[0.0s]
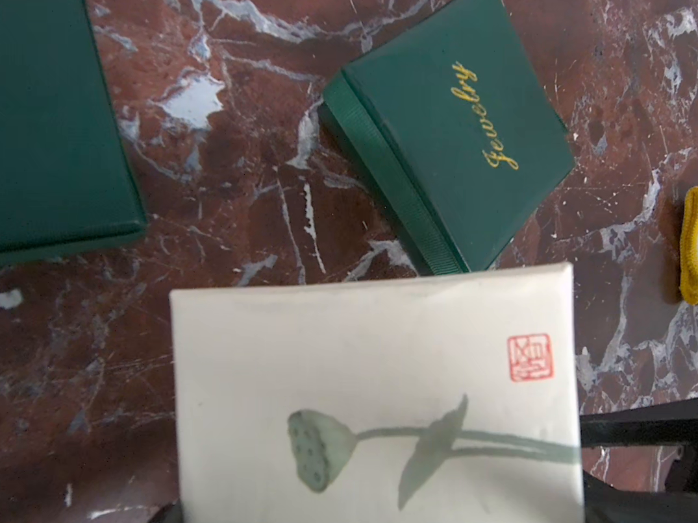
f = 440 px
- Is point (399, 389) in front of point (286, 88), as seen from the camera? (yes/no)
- Yes.
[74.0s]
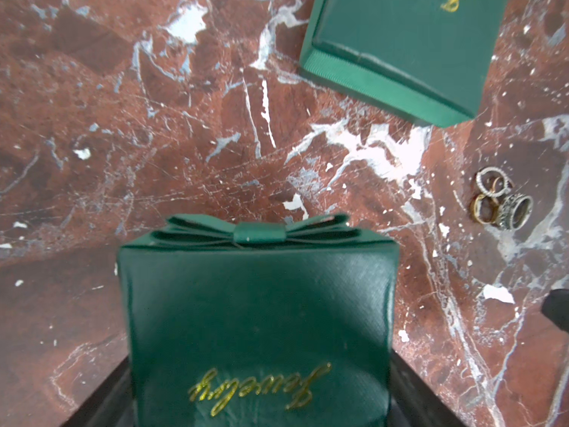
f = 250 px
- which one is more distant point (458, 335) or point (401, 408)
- Point (458, 335) is further away.
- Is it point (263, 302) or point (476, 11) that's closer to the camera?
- Looks like point (263, 302).
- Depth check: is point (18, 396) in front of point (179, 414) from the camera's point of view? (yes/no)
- No.
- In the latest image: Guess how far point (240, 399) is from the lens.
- Roughly 8 cm.
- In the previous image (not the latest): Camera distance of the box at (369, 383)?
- Looks like 9 cm.
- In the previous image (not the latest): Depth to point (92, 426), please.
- Roughly 14 cm.
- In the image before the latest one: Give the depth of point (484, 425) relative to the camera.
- Roughly 8 cm.
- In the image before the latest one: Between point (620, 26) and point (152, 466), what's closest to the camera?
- Point (152, 466) is nearer.
